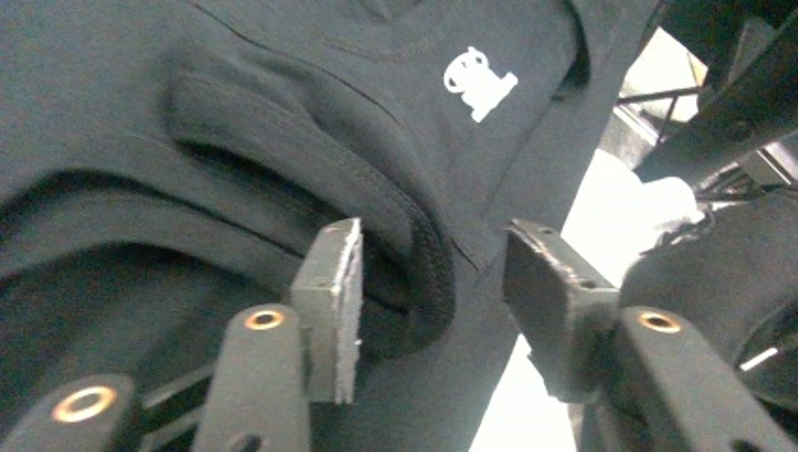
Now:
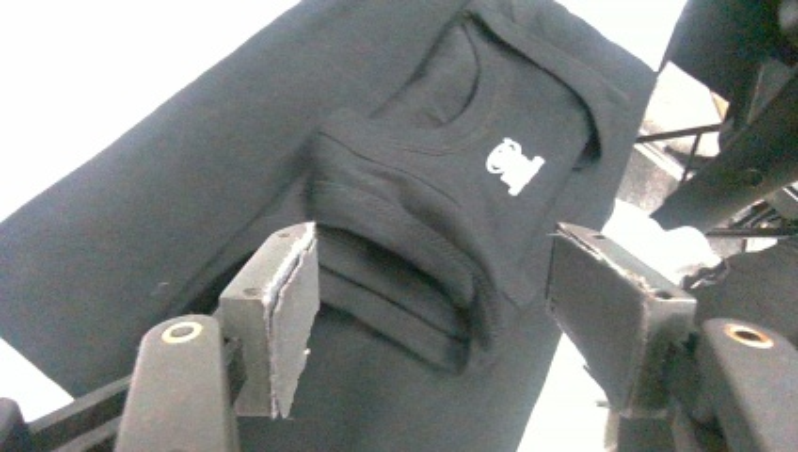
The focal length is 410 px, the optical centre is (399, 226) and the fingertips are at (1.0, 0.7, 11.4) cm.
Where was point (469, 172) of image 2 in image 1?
[419, 86]
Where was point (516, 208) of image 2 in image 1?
[480, 138]
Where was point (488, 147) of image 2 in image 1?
[446, 57]
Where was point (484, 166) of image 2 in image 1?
[440, 81]
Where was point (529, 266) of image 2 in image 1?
[494, 214]
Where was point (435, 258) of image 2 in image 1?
[361, 195]
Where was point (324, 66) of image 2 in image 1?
out of view
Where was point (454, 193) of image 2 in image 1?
[397, 110]
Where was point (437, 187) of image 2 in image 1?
[373, 99]
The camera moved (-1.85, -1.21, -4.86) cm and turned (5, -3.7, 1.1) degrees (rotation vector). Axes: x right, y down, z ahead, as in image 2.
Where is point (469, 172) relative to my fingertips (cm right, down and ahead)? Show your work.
In image 1: (419, 86)
Lens distortion: small
Without the rotation = (419, 86) rotated by (-5, 3.7, -1.1) degrees = (443, 124)
Shift in y = 124 - 172 = -48 px
Pixels from centre = 124 - 226 = -102 px
Depth = (focal length · move down - pixels from centre · move ahead) / shift = (410 · (-1.21) - (-102) · (-4.86)) / (-48) = (-496.1 - 495.72) / (-48) = -991.82 / (-48) = 20.7 cm
Right of the camera = (x - centre x) · depth / focal length = (469 - 399) · 20.7 / 410 = 3.5 cm
Down from the camera = (y - centre y) · depth / focal length = (172 - 226) · 20.7 / 410 = -2.7 cm
From the fingertips = (right, down, depth) - fingertips = (3.5, -2.7, 20.7) - (1.0, 0.7, 11.4) = (2.5, -3.4, 9.3) cm
Between the fingers? no
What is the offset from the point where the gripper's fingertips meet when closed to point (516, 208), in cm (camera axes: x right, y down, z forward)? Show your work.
In image 1: (480, 138)
Lens distortion: small
Without the rotation = (480, 138) rotated by (-5, 3.7, -1.1) degrees = (505, 172)
Shift in y = 172 - 208 = -36 px
Pixels from centre = 172 - 226 = -54 px
Depth = (focal length · move down - pixels from centre · move ahead) / shift = (410 · (-1.21) - (-54) · (-4.86)) / (-36) = (-496.1 - 262.44) / (-36) = -758.54 / (-36) = 21.1 cm
Right of the camera = (x - centre x) · depth / focal length = (516 - 399) · 21.1 / 410 = 6.0 cm
Down from the camera = (y - centre y) · depth / focal length = (208 - 226) · 21.1 / 410 = -0.9 cm
From the fingertips = (right, down, depth) - fingertips = (6.0, -0.9, 21.1) - (1.0, 0.7, 11.4) = (5.0, -1.6, 9.7) cm
Between the fingers? no
